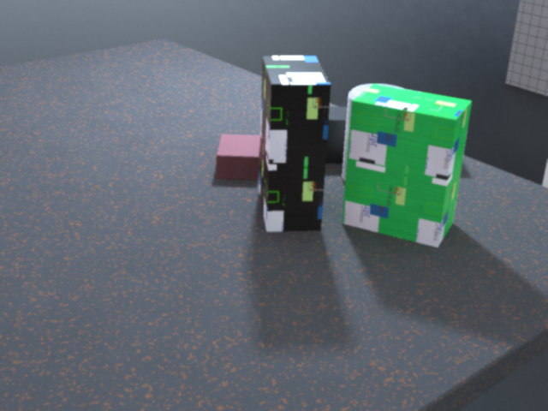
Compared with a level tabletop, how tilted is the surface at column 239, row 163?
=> 90 degrees.
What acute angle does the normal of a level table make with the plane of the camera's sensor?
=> 27 degrees.
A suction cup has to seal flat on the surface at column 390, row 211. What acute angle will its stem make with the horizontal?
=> 0 degrees.
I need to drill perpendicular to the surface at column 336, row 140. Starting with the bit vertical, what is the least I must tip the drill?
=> 90 degrees.
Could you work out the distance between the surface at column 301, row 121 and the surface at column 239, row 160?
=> 17 cm.
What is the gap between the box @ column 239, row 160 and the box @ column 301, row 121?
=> 3 cm.
